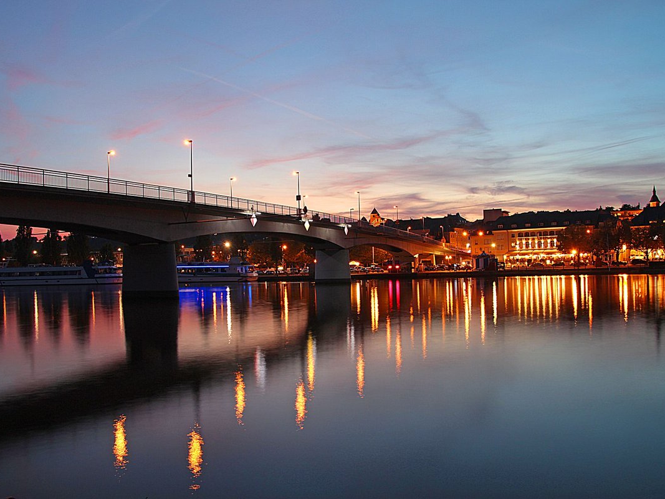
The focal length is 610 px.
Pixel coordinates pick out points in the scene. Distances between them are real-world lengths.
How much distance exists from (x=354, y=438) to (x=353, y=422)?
3.82 ft

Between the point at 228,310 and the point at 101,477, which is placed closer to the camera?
the point at 101,477

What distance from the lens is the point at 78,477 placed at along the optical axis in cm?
1030

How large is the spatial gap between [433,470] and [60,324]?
34.3 meters

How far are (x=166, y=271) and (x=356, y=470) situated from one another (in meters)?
52.0

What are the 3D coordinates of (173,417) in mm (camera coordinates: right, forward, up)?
(-3715, 14099, -3927)

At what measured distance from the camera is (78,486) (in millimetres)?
9878

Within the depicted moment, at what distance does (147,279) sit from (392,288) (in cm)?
3125

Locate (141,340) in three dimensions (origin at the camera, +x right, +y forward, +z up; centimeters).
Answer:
(-929, 2926, -441)

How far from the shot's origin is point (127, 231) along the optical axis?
51.0 meters

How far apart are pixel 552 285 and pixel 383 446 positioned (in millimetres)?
67728

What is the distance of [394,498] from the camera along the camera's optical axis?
9.32m

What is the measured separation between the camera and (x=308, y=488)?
385 inches

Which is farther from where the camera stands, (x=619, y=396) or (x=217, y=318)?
(x=217, y=318)

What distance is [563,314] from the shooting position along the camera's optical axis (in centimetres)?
3663

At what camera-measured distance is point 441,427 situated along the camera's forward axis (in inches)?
510

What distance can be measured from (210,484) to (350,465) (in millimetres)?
2464

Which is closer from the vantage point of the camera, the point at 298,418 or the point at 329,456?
the point at 329,456

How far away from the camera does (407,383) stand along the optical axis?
17.4m

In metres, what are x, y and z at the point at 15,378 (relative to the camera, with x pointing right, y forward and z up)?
(-10.54, 19.93, -4.28)

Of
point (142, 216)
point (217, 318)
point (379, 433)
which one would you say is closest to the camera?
point (379, 433)

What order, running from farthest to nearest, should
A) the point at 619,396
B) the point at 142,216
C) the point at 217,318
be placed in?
the point at 142,216
the point at 217,318
the point at 619,396

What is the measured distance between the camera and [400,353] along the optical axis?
2279 centimetres
